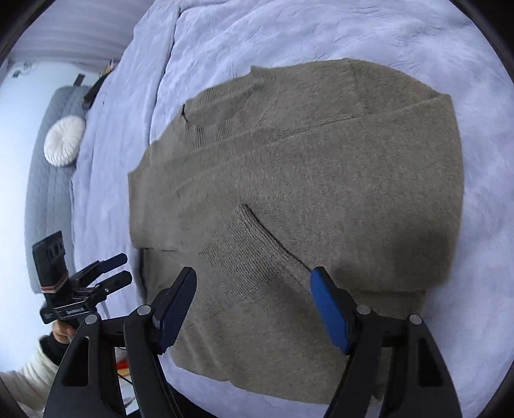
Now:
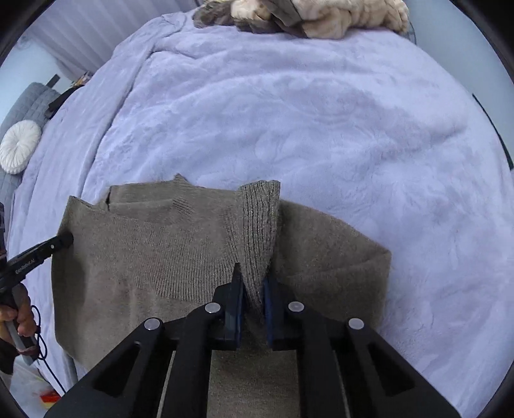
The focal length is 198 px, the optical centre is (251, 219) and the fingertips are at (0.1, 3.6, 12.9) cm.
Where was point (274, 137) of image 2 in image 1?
[327, 27]
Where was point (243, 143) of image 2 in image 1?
[303, 34]
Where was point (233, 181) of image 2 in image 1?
[304, 59]
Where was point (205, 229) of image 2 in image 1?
[289, 94]
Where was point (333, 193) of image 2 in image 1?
[388, 54]
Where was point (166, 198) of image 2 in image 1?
[245, 86]
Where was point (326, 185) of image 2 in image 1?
[380, 48]
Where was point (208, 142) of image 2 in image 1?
[273, 40]
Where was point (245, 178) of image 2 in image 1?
[314, 55]
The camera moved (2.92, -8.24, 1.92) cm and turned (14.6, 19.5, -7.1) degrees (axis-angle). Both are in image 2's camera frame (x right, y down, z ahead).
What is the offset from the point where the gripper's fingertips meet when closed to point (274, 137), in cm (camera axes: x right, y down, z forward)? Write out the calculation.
In image 1: (327, 27)
Lens distortion: too large to triangulate
Depth ≈ 17.1 cm
Right of the camera ≈ 2.1 cm
Down from the camera ≈ -7.6 cm
Offset = (right, down, depth) − fingertips = (2.1, -7.6, 17.1) − (0.1, 3.6, 12.9) = (2.0, -11.2, 4.2) cm
Would the fingertips close on that exact spot? no
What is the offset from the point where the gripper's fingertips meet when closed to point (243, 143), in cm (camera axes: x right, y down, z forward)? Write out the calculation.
In image 1: (303, 34)
Lens distortion: too large to triangulate
Depth ≈ 17.9 cm
Right of the camera ≈ -0.8 cm
Down from the camera ≈ -7.3 cm
Offset = (right, down, depth) − fingertips = (-0.8, -7.3, 17.9) − (0.1, 3.6, 12.9) = (-0.9, -10.9, 5.0) cm
Would the fingertips close on that exact spot? no
